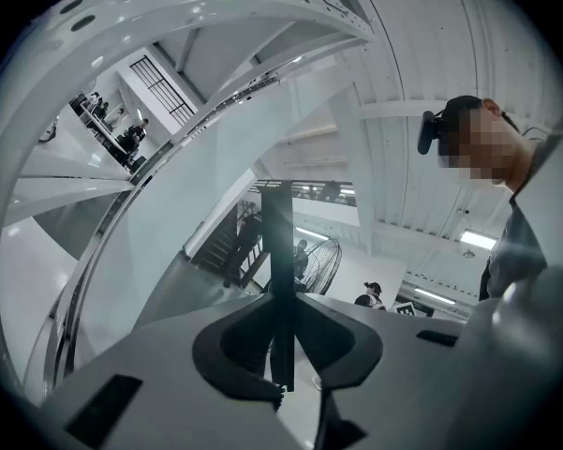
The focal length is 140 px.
Of the two, point [200, 270] and point [374, 261], which is closest to the camera?
point [200, 270]
As seen in the photo, which lies farther from the camera: point [306, 174] or point [362, 193]?
point [306, 174]
Please identify which of point [342, 132] and point [306, 217] is nearest the camera.
point [342, 132]
depth from camera for point [333, 159]
Roughly is fine.
4.3 meters
Estimate the distance that separates point [306, 217] and point [200, 270]. Roughly is fine.
2.6 meters
